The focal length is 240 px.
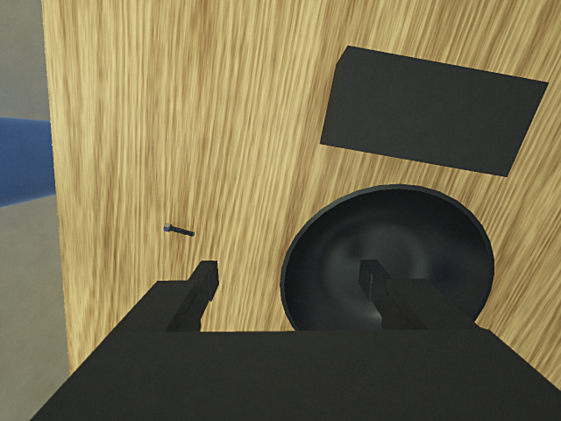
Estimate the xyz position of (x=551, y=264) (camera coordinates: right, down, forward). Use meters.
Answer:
(0.207, 0.041, 0.183)

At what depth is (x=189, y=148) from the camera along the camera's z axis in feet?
0.552

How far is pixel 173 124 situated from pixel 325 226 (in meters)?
0.126

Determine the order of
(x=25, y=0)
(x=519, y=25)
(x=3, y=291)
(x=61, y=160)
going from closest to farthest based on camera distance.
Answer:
1. (x=519, y=25)
2. (x=61, y=160)
3. (x=25, y=0)
4. (x=3, y=291)

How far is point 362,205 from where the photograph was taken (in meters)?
0.162

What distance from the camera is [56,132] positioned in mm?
168

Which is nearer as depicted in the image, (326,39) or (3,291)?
(326,39)

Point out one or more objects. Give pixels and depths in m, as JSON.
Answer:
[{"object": "bowl", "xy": [393, 238], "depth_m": 0.178}, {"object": "bolt", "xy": [171, 228], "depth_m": 0.181}, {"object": "block", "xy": [429, 110], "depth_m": 0.128}]

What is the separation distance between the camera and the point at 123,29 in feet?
0.489

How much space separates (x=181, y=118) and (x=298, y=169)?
0.087 meters

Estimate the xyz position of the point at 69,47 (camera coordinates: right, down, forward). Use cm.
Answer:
(-13.4, -10.4, 15.3)

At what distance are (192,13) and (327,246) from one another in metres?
0.174

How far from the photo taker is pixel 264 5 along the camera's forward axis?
0.143 m

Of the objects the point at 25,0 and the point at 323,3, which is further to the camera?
the point at 25,0

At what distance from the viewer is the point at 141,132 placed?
0.546ft

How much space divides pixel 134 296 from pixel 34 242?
1.357 feet

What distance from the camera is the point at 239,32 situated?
148 mm

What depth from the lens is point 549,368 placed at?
0.693 feet
